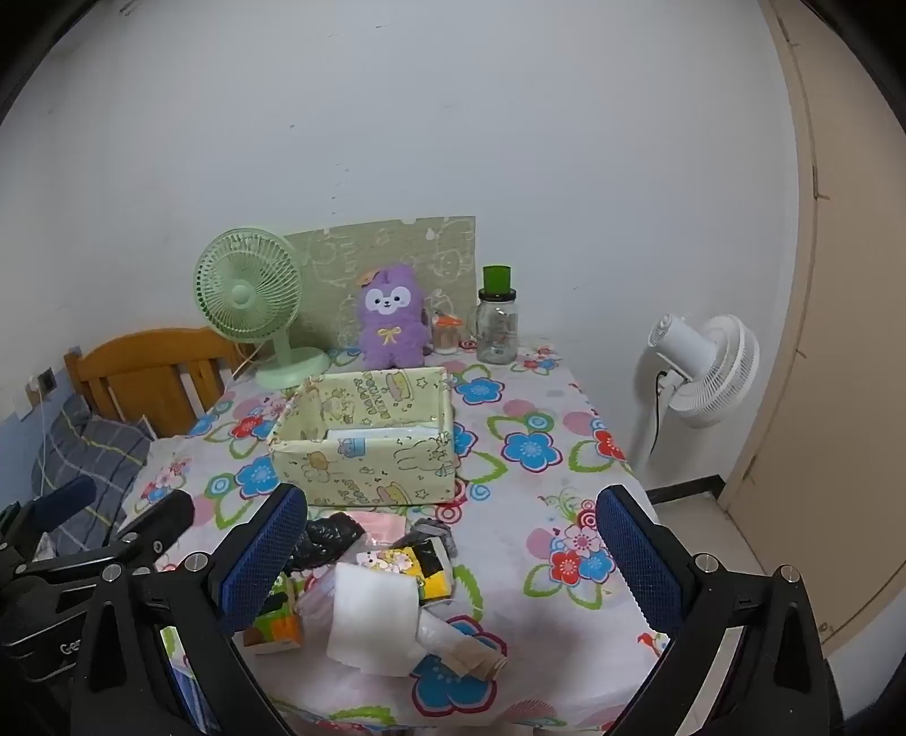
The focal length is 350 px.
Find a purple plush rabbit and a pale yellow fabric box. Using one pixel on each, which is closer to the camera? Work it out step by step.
Purple plush rabbit: at (394, 336), depth ≈ 65.3 cm
Pale yellow fabric box: at (375, 461), depth ≈ 33.4 cm
Comparison: 33.4 < 65.3
Closer to the camera: pale yellow fabric box
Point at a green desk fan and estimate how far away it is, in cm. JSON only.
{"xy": [247, 274], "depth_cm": 48.9}
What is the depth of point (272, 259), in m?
0.495
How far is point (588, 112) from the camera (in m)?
0.544
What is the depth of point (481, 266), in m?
0.726
